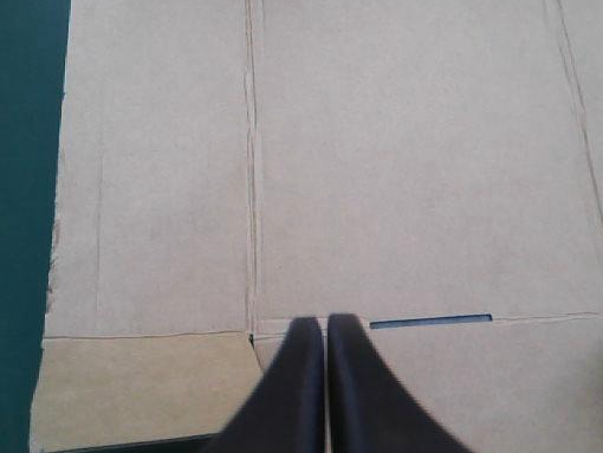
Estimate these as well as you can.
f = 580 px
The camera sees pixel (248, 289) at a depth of 311 millimetres.
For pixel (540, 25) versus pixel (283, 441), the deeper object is pixel (540, 25).
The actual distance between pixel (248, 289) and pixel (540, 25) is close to 220 millimetres.
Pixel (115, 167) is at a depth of 342 millimetres.
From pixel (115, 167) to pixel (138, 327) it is 95 millimetres.
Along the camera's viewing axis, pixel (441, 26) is 336 millimetres out.
